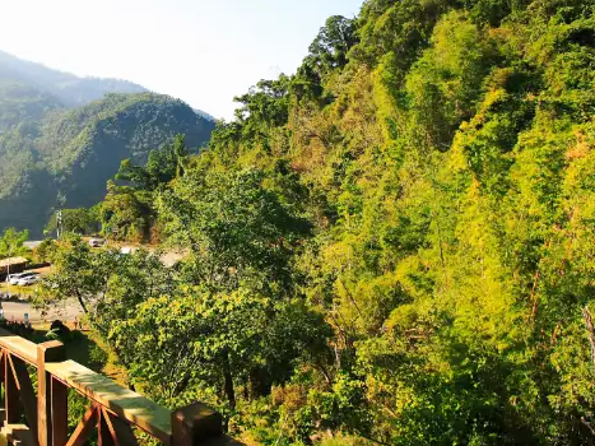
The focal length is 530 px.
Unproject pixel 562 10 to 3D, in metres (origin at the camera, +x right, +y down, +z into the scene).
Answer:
(11.85, -9.71, 26.43)

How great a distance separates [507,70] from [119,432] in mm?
26428

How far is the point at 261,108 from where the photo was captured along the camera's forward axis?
154 feet

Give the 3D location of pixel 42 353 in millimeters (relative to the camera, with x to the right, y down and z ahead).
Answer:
(-1394, 721, 2702)

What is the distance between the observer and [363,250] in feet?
60.1

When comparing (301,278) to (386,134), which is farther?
(386,134)

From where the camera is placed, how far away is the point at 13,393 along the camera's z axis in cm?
321

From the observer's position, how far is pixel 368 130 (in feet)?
103

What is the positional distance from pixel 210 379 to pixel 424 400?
14.7ft

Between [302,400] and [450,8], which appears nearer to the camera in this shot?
[302,400]

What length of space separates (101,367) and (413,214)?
39.4ft

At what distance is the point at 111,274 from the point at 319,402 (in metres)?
10.0

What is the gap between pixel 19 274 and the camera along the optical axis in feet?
123

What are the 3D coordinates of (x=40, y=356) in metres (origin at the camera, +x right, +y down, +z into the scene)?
(-1.42, 0.74, 2.72)

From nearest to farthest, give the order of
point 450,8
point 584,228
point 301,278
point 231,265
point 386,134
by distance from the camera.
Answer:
point 584,228 → point 231,265 → point 301,278 → point 386,134 → point 450,8

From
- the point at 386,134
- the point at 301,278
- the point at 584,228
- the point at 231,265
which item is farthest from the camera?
the point at 386,134

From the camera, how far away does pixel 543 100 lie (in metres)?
22.4

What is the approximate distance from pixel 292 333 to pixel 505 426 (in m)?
4.79

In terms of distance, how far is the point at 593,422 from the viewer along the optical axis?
416 inches

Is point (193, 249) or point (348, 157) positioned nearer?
point (193, 249)

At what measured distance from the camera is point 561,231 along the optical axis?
444 inches

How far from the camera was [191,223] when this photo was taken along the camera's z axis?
1383 cm

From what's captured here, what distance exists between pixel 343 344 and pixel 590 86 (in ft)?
46.2
